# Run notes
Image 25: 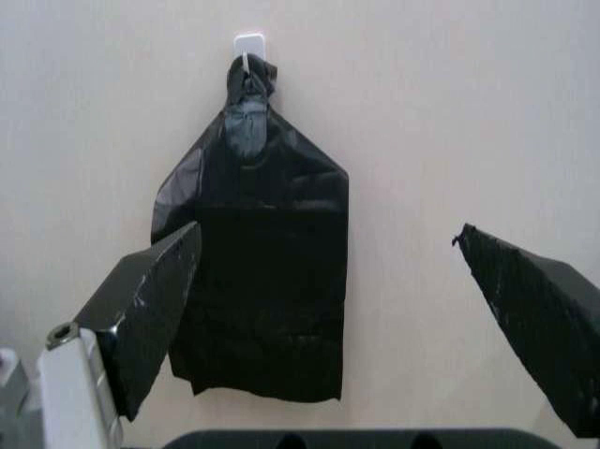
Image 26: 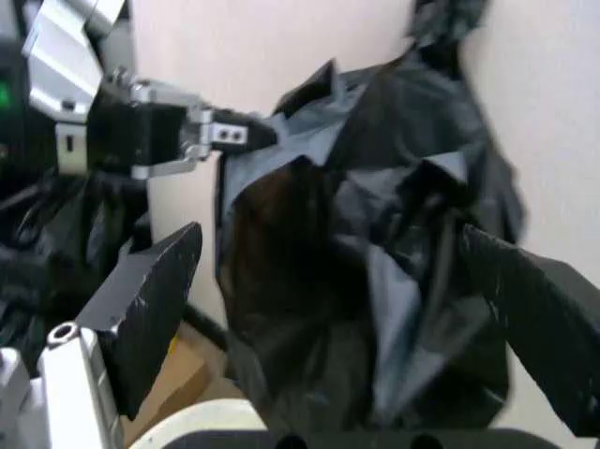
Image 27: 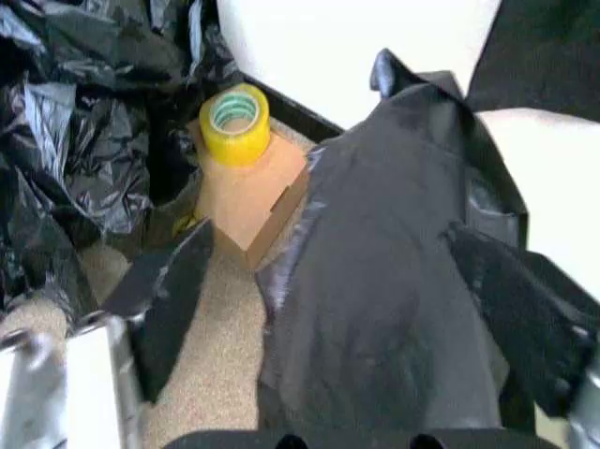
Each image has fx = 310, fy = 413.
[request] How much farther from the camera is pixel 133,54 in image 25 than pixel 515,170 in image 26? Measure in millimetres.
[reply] 163 mm
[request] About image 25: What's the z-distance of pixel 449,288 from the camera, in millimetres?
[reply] 490 mm
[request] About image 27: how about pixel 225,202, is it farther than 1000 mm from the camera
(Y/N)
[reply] N
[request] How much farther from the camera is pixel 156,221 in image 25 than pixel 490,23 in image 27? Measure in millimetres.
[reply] 131 mm
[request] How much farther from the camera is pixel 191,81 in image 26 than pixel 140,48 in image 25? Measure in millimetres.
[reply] 79 mm
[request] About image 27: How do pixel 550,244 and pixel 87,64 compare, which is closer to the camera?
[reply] Pixel 87,64
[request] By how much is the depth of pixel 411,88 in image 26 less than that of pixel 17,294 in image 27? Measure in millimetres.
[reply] 124 mm
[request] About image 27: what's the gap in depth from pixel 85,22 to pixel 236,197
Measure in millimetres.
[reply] 160 mm
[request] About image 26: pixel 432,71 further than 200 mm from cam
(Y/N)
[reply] Y
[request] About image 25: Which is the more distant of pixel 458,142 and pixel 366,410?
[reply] Pixel 366,410
